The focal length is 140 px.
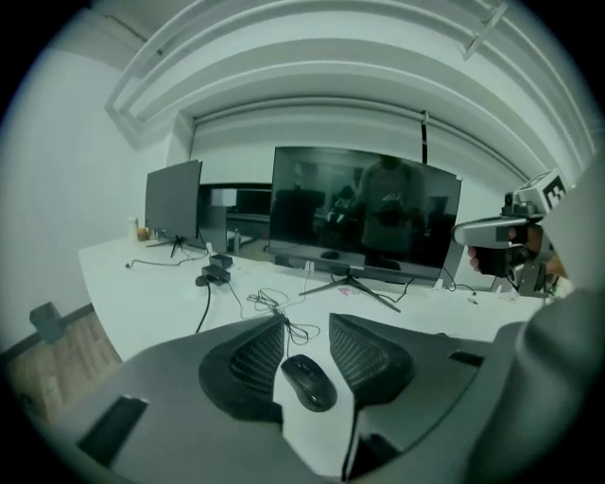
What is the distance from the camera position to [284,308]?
15.05 inches

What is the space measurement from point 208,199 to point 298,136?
0.900 meters

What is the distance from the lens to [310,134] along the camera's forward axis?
29.90 inches

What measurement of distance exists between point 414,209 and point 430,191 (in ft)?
0.263

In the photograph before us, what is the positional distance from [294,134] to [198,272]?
926 millimetres

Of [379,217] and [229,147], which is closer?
[379,217]

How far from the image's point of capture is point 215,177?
941 mm

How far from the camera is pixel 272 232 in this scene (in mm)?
480

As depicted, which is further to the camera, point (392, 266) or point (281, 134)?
point (281, 134)

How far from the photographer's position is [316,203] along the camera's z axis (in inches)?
16.79

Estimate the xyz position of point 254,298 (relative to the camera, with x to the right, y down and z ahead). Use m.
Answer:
(-0.150, 0.168, 0.405)

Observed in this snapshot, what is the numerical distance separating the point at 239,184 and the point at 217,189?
26.4cm

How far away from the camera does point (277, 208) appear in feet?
1.498

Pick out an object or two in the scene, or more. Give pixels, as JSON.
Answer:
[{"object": "computer mouse", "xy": [309, 384]}]

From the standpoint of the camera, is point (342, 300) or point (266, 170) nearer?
point (342, 300)

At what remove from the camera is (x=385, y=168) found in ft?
1.172

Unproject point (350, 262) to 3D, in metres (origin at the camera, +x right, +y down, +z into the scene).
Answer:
(0.148, 0.063, 0.447)

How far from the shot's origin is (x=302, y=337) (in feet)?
0.953
